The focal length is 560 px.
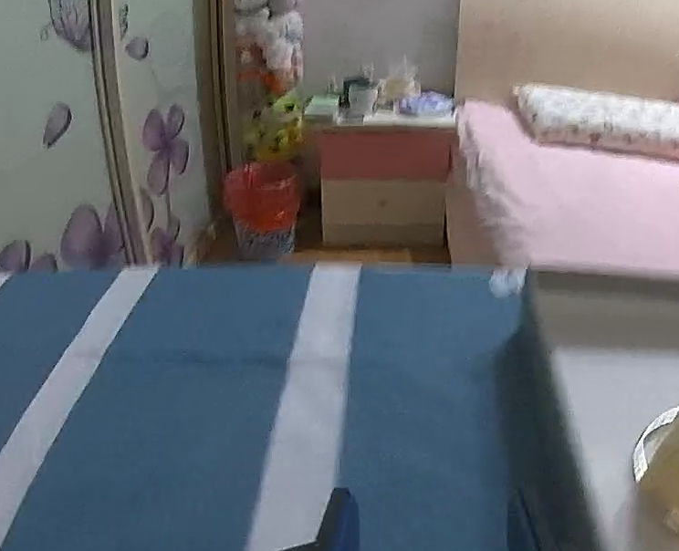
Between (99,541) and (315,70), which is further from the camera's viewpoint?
(315,70)

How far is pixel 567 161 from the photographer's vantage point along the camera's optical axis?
1468mm

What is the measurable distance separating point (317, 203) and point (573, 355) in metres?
1.84

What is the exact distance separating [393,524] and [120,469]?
0.11m

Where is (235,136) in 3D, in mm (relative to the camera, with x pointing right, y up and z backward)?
(-411, 541, -2104)

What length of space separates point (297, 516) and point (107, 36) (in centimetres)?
133.6

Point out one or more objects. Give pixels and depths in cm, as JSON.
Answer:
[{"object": "tray", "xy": [583, 338], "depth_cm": 25.9}]

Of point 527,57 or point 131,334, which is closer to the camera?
point 131,334

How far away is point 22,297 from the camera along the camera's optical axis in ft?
1.11

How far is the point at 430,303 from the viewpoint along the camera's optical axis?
0.30 m

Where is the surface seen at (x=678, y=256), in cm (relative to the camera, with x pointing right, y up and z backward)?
(68.8, 6.1, -100.5)

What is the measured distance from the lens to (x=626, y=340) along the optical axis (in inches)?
10.09

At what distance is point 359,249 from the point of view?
6.462 ft

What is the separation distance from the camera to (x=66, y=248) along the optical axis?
1.15m

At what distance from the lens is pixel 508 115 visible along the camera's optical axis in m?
1.86

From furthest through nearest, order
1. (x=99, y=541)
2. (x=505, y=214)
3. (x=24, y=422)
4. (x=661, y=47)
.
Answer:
(x=661, y=47)
(x=505, y=214)
(x=24, y=422)
(x=99, y=541)

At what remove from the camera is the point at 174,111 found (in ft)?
5.51

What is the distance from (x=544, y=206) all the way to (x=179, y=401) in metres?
1.11
